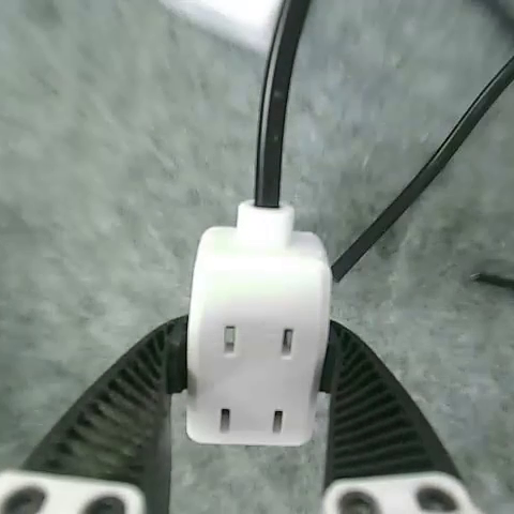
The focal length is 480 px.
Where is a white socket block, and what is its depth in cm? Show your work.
Pixel: (256, 289)
Edge pixels: (252, 444), (264, 209)
Span in the image = √((264 − 252)² + (444 − 209)²) = 235 px
Actual span ≈ 5.9 cm
Distance from the camera = focal length × actual span / span in the image = 480 × 5.9 / 235 = 12.1 cm
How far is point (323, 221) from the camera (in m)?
0.176
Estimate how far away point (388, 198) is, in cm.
17.3
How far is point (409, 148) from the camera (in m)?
0.172
